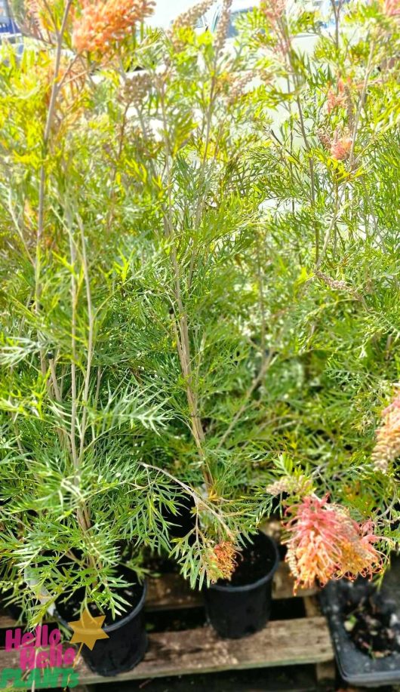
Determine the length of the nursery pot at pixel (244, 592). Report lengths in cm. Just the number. 24
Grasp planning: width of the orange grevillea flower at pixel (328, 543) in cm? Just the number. 14
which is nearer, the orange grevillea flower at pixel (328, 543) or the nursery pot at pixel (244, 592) orange grevillea flower
